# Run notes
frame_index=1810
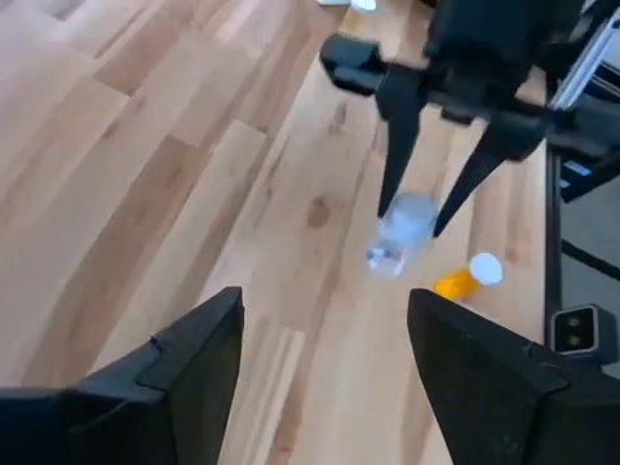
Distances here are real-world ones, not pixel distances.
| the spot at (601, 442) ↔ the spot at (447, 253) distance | 38.0 cm. |
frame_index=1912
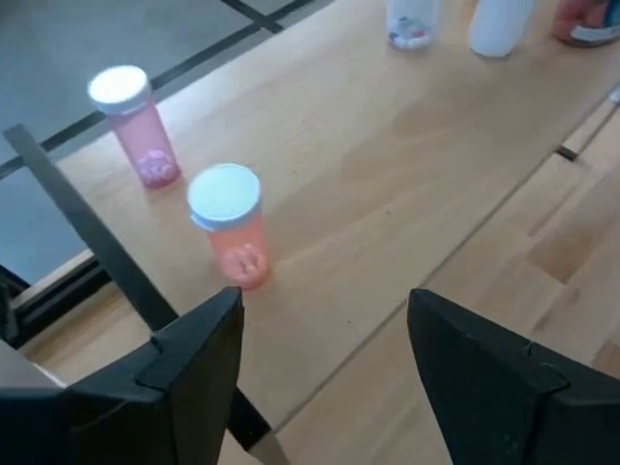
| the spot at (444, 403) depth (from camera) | 8.9 cm. |
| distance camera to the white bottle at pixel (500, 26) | 26.7 cm. |
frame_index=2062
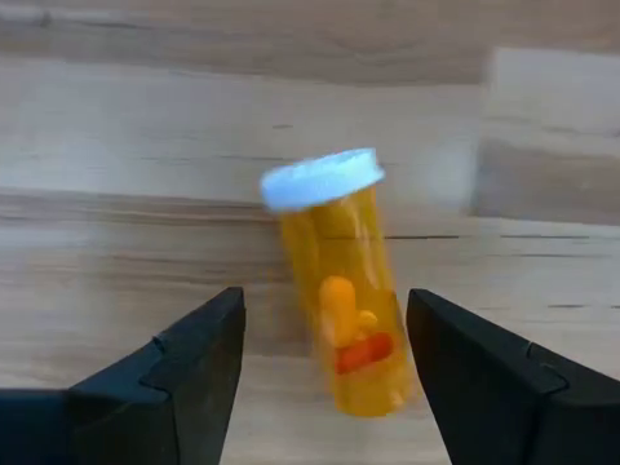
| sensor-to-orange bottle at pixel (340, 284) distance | 10.1 cm. |
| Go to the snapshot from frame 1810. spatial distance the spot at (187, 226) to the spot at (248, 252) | 5.4 cm. |
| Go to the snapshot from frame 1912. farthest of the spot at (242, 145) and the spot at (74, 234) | The spot at (74, 234). |
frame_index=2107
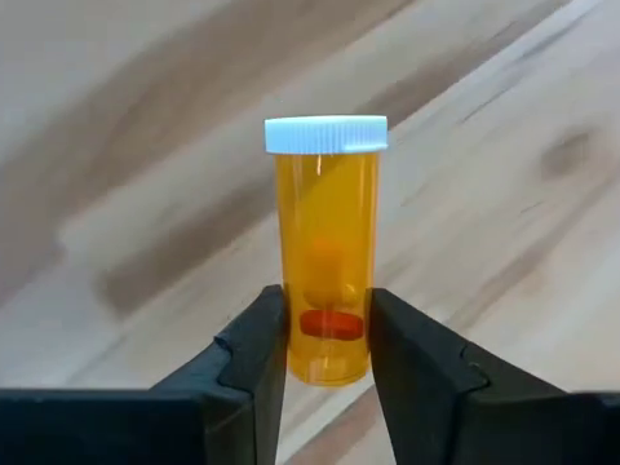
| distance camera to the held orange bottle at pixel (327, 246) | 9.3 cm. |
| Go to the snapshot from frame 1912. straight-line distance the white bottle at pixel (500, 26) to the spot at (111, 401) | 30.4 cm. |
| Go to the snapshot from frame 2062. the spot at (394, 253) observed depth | 12.0 cm. |
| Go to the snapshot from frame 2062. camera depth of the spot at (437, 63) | 11.0 cm. |
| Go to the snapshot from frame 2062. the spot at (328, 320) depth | 10.3 cm. |
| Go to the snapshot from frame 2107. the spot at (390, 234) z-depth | 19.6 cm. |
